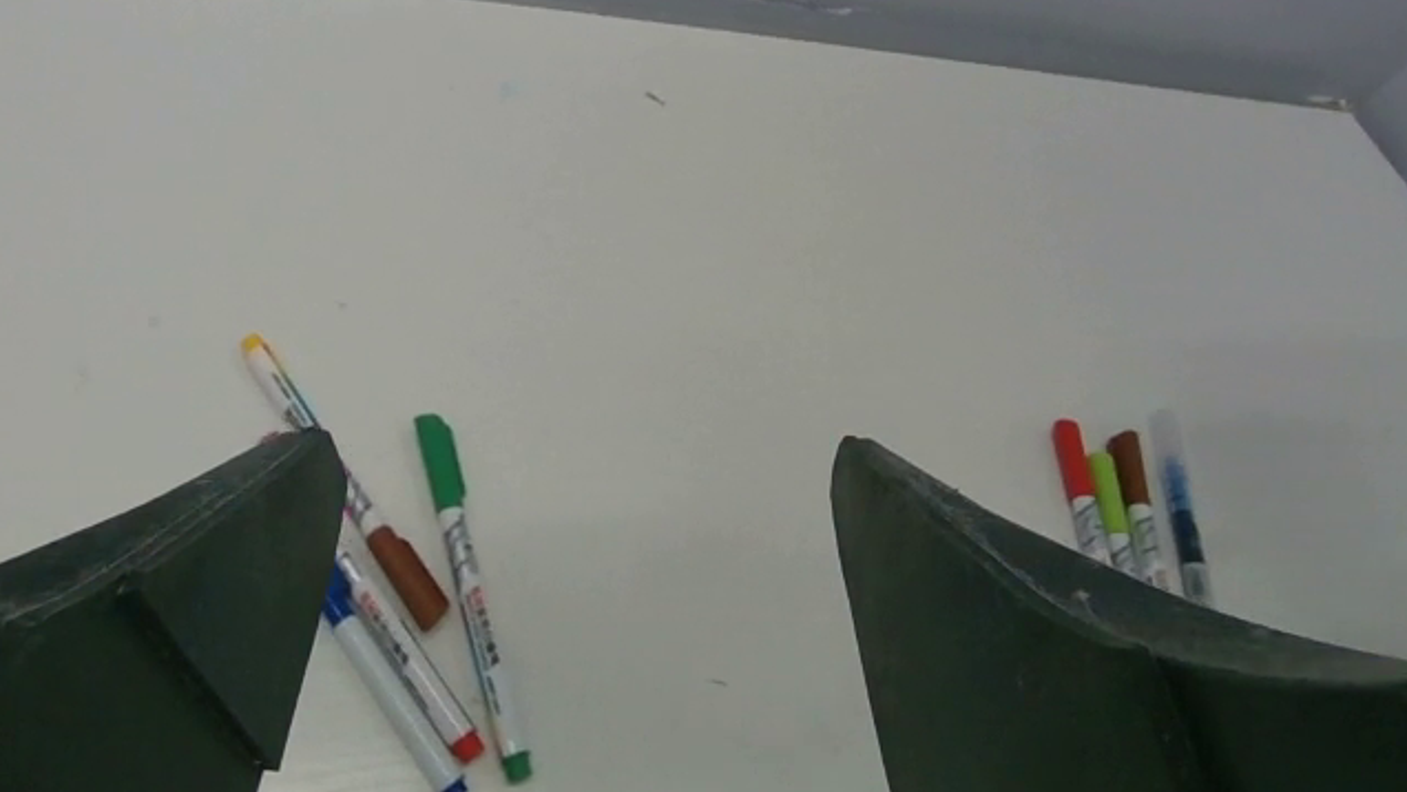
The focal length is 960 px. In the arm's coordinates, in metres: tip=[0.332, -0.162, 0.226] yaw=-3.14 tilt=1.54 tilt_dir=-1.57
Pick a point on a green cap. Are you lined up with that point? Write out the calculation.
Green cap: pixel (432, 432)
Going straight down, the gripper lands at: (458, 775)
Offset right in the picture ≈ -0.025 m
Offset up in the picture ≈ 0.124 m
Picture right, in the arm's axes = (cos(yaw), sin(yaw)) = (cos(-3.14), sin(-3.14)) = (-1.000, -0.002)
Picture up, in the arm's axes = (-sin(yaw), cos(yaw)) = (0.002, -1.000)
Move = offset right × picture right + offset up × picture up = -0.025 × (-1.000, -0.002) + 0.124 × (0.002, -1.000) = (0.025, -0.124) m
Goal = tip + move = (0.332, -0.162) + (0.025, -0.124) = (0.357, -0.286) m
Length of the move = √(0.025² + (-0.124)²) = 0.126 m
Lined up (within 0.02 m)? 0.126 ≥ 0.02, so no
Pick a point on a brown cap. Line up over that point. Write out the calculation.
Brown cap: pixel (401, 565)
Going straight down, the gripper lands at: (458, 775)
Offset right in the picture ≈ -0.029 m
Offset up in the picture ≈ 0.069 m
Picture right, in the arm's axes = (cos(yaw), sin(yaw)) = (cos(-3.14), sin(-3.14)) = (-1.000, -0.002)
Picture up, in the arm's axes = (-sin(yaw), cos(yaw)) = (0.002, -1.000)
Move = offset right × picture right + offset up × picture up = -0.029 × (-1.000, -0.002) + 0.069 × (0.002, -1.000) = (0.029, -0.069) m
Goal = tip + move = (0.332, -0.162) + (0.029, -0.069) = (0.361, -0.231) m
Length of the move = √(0.029² + (-0.069)²) = 0.075 m
Lined up before the move (within 0.02 m)? 0.075 ≥ 0.02, so no
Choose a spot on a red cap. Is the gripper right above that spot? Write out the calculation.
Red cap: pixel (1071, 459)
Going straight down, the gripper lands at: (458, 775)
Offset right in the picture ≈ 0.270 m
Offset up in the picture ≈ 0.157 m
Picture right, in the arm's axes = (cos(yaw), sin(yaw)) = (cos(-3.14), sin(-3.14)) = (-1.000, -0.002)
Picture up, in the arm's axes = (-sin(yaw), cos(yaw)) = (0.002, -1.000)
Move = offset right × picture right + offset up × picture up = 0.270 × (-1.000, -0.002) + 0.157 × (0.002, -1.000) = (-0.270, -0.158) m
Goal = tip + move = (0.332, -0.162) + (-0.270, -0.158) = (0.062, -0.320) m
Length of the move = √((-0.270)² + (-0.158)²) = 0.313 m
Lined up (within 0.02 m)? 0.313 ≥ 0.02, so no
